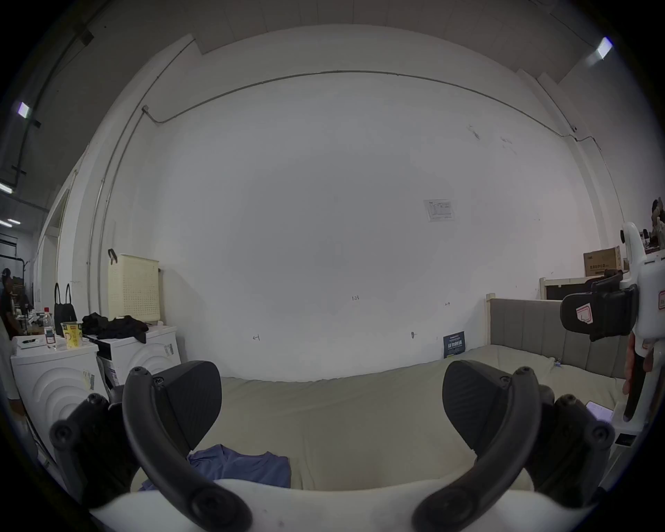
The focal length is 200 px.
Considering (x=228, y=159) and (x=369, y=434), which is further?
(x=228, y=159)

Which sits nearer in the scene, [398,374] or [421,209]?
[398,374]

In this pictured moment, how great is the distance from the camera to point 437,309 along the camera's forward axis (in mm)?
1136

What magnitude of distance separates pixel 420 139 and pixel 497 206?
2.782 feet

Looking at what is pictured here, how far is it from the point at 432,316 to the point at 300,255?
0.92 m

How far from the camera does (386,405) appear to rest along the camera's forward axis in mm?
675

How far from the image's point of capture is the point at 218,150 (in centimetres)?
128.5

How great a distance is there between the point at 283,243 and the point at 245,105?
59.28 inches

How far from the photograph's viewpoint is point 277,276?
1169mm

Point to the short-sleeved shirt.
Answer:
(242,468)

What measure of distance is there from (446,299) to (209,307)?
1586 millimetres

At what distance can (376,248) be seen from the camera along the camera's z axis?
1.18 metres

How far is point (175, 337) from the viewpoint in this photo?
100.6 cm

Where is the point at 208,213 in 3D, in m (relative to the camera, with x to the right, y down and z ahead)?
(-0.911, -0.388, 1.223)

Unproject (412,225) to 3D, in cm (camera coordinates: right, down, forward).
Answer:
(51.7, -26.8, 119.7)

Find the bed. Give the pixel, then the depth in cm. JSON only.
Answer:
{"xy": [343, 407], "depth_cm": 70.9}

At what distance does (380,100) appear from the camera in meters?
1.33

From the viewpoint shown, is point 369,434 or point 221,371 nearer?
point 369,434

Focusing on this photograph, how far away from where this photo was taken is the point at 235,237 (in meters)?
1.20
